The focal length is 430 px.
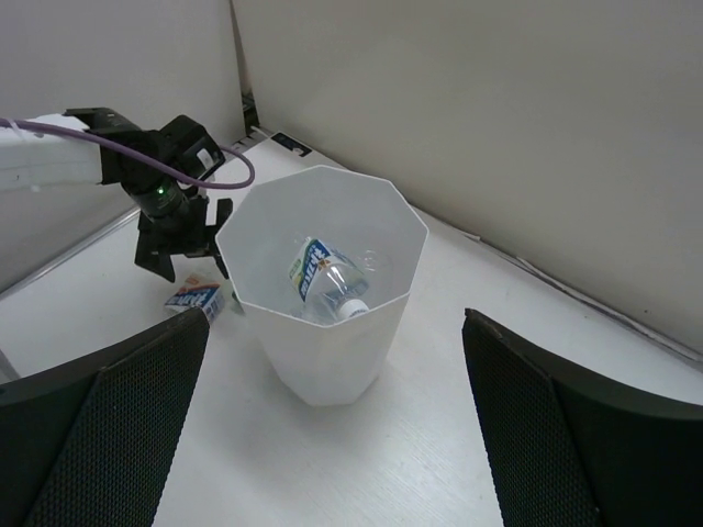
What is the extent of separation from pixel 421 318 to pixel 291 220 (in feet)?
1.003

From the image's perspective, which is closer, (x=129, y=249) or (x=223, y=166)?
(x=129, y=249)

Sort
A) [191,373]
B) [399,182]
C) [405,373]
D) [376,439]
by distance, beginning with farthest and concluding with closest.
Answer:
[399,182] > [405,373] > [376,439] > [191,373]

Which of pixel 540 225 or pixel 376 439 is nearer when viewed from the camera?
pixel 376 439

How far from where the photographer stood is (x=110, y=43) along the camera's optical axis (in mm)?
719

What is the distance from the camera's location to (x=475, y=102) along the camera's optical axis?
0.668 metres

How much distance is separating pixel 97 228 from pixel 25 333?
0.273 meters

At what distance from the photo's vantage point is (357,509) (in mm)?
544

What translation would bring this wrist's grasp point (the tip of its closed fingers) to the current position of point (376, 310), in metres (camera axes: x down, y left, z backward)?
(0.021, -0.029, -0.250)

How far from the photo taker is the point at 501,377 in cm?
11.0

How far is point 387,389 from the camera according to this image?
646 mm

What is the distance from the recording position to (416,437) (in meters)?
0.602

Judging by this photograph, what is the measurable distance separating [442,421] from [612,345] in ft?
1.064

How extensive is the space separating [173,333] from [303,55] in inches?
32.67

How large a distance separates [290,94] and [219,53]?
0.167 m

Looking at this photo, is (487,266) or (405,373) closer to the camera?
(405,373)

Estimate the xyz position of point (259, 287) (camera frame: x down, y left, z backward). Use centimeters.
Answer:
(2.0, 10.6, -49.5)

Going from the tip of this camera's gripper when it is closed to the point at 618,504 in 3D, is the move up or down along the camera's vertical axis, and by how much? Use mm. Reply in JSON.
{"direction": "down", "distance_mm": 20}

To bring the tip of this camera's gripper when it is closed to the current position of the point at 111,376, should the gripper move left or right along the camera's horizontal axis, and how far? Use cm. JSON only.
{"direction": "left", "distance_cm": 4.5}

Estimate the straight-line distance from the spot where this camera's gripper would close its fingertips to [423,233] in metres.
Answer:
0.323

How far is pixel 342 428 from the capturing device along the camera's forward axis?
1.993ft

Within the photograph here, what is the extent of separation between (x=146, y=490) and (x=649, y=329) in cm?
84.5

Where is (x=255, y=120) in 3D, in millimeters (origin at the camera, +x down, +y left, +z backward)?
(-379, 244, -1085)

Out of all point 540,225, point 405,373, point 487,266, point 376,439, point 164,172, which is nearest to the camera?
point 164,172

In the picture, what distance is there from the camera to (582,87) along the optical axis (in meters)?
0.556

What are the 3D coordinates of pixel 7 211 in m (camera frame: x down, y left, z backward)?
(-0.101, 0.595, -0.733)

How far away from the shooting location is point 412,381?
65.5 cm
